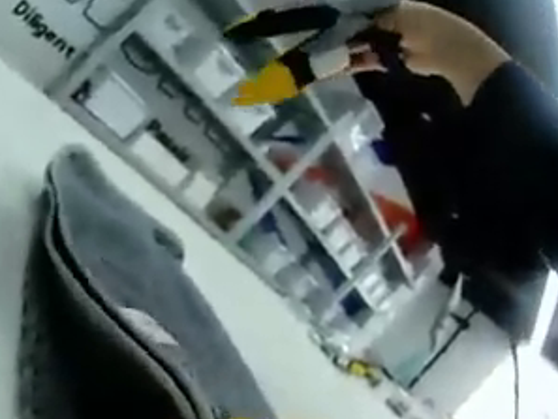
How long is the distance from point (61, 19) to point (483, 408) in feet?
21.06

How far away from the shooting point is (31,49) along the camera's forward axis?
2.05 meters

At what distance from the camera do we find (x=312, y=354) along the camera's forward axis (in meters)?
0.91

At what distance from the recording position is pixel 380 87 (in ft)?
11.70

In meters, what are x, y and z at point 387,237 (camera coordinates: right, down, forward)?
(1.096, 0.261, 3.877)

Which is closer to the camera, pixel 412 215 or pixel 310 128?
pixel 310 128

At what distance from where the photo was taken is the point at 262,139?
3316mm

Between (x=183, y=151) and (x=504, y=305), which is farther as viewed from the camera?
(x=504, y=305)

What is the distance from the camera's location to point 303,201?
3.35 m

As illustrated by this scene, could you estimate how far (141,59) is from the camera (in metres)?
2.52

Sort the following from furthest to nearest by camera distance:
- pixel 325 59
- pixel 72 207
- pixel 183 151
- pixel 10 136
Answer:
1. pixel 183 151
2. pixel 10 136
3. pixel 325 59
4. pixel 72 207

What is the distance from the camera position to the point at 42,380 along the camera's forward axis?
0.12 metres

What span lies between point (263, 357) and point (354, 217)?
398.4 centimetres

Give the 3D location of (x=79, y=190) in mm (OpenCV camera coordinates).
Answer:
(-153, -17, 282)

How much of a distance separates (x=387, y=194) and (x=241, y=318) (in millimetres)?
4436

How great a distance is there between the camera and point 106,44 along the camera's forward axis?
1.84 meters

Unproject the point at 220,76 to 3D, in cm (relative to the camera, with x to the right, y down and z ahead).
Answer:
(-31.7, -78.6, 223.2)

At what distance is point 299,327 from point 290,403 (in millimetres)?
786

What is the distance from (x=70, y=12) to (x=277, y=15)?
2476 millimetres

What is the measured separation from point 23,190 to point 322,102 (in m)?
3.34

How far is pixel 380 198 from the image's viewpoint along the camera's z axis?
15.468ft

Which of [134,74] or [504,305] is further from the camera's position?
[504,305]

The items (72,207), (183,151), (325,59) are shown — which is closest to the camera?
(72,207)
